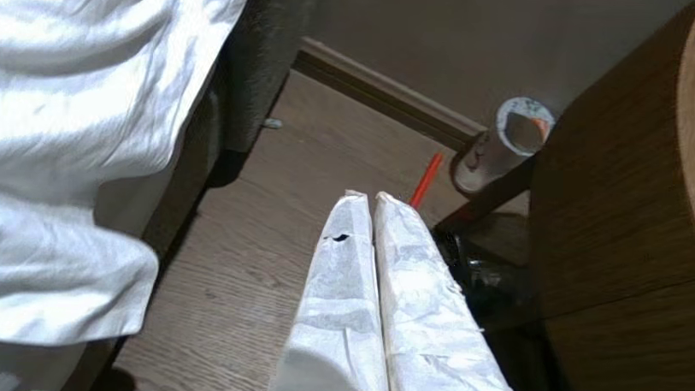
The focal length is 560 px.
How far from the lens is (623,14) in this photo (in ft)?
2.249

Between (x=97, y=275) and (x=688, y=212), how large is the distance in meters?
0.316

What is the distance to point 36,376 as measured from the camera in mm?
379

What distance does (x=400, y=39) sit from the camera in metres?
0.866

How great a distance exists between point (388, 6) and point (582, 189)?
50.2cm

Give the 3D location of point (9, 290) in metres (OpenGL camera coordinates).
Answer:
(-0.163, -0.046, -0.254)

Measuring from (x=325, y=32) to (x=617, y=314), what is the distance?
687 mm

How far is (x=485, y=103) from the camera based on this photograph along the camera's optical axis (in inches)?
36.23

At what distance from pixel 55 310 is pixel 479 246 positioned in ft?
2.607

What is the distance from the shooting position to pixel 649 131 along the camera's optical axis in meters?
0.344

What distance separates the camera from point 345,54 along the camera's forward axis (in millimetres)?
948

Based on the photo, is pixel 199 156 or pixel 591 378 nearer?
pixel 591 378

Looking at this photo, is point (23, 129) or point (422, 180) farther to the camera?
point (422, 180)

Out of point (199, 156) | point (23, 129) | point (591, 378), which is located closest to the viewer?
point (23, 129)

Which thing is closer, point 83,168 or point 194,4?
point 83,168

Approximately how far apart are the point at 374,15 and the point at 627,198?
575 millimetres

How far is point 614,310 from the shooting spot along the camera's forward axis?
361 millimetres

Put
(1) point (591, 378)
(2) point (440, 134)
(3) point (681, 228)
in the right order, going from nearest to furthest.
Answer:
1. (3) point (681, 228)
2. (1) point (591, 378)
3. (2) point (440, 134)

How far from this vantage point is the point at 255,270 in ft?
2.764

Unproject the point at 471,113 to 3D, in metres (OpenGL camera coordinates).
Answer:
(0.209, 0.137, -0.963)

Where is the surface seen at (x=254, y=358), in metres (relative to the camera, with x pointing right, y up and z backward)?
(-0.138, -0.241, -0.795)

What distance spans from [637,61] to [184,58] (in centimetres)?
30.7

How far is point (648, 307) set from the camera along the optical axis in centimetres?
33.5
